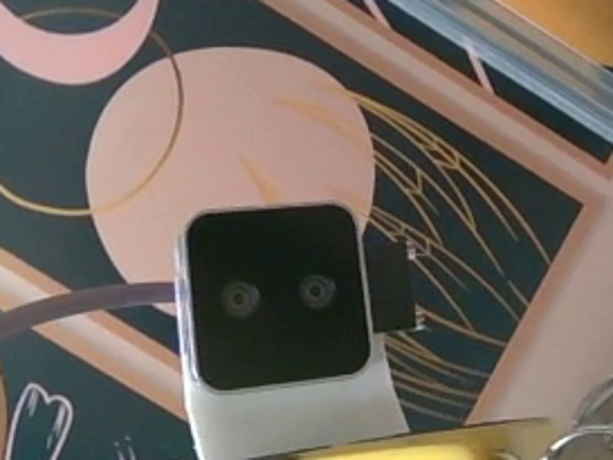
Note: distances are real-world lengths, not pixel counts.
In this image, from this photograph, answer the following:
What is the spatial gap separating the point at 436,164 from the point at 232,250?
62.2 centimetres

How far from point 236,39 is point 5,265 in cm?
28.0

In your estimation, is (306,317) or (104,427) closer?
(306,317)

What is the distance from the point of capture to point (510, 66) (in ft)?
2.673

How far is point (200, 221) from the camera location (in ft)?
0.668

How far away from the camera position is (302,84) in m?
0.806

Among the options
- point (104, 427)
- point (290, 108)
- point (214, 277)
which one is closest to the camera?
point (214, 277)

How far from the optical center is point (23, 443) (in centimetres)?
74.2

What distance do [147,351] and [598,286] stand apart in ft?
1.339

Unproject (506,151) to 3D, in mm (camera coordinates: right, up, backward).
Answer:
(187, 73, -814)

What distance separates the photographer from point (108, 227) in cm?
77.3

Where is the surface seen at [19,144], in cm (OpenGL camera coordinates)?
(-24.4, 7.3, -77.4)

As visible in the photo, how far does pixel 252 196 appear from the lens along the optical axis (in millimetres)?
789

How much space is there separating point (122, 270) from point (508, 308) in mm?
342

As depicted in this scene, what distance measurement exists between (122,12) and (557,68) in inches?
15.74

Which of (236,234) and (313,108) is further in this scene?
(313,108)

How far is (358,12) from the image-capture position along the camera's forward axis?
81.8 centimetres

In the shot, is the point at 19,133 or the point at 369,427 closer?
the point at 369,427

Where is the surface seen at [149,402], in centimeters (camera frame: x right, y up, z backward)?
(-13.0, -14.4, -75.6)

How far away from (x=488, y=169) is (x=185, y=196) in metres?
0.276

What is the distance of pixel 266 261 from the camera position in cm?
20.6

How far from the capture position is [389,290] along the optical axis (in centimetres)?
21.9

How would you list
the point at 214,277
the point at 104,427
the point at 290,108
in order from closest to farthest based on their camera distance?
the point at 214,277, the point at 104,427, the point at 290,108
